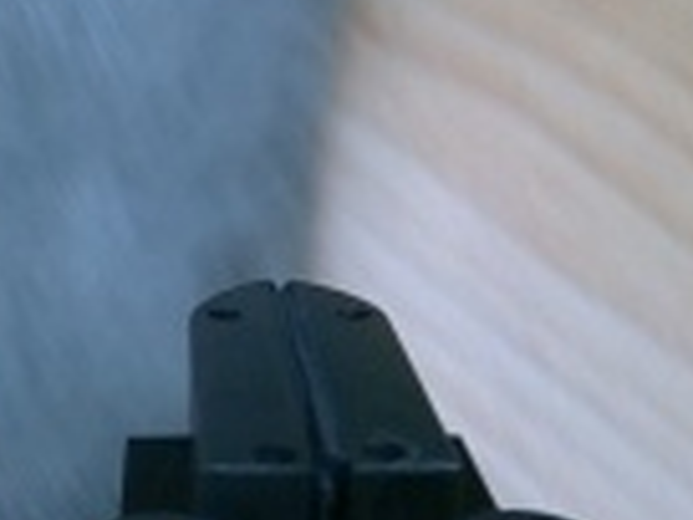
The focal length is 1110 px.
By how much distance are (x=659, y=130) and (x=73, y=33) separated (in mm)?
96

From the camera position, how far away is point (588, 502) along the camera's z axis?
154 mm

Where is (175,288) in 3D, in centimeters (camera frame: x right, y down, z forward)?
(-2.5, 0.4, 16.0)

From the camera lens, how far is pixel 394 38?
0.647ft

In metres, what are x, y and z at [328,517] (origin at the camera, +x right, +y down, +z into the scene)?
(-0.001, 0.018, 0.078)

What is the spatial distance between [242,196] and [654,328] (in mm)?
64

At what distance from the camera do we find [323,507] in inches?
3.05

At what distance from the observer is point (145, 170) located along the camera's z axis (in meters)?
0.167

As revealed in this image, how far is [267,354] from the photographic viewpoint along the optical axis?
0.094 m

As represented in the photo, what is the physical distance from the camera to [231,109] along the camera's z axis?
0.572 ft

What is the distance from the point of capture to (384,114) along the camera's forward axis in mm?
188

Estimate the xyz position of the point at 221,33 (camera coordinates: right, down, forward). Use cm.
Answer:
(-2.1, -3.6, 17.9)

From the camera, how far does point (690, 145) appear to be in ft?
0.618

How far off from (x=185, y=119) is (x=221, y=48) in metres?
0.014

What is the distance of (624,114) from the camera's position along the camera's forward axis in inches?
7.52
